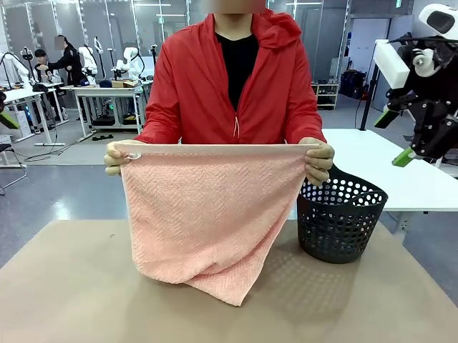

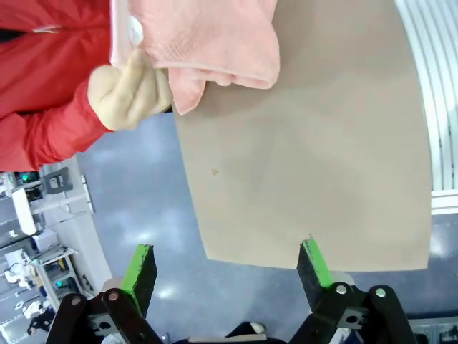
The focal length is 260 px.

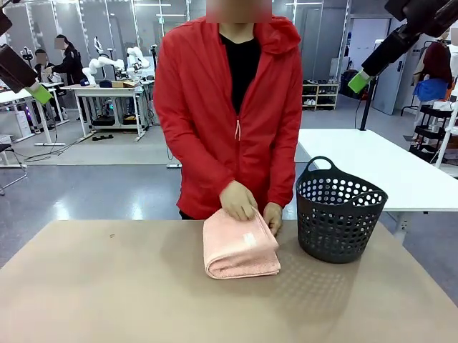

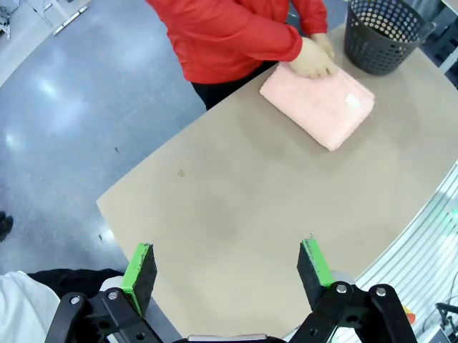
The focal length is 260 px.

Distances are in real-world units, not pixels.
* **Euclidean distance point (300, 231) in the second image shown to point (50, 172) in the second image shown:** 4066 millimeters
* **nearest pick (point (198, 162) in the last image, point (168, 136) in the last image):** point (198, 162) in the last image
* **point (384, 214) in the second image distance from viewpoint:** 456 millimeters
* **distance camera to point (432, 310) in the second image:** 1065 millimeters
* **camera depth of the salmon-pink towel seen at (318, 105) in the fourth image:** 616 millimeters
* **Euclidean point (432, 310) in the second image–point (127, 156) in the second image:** 2745 millimeters
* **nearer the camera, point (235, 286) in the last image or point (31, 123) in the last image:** point (235, 286) in the last image
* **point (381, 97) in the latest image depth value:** 669 millimeters
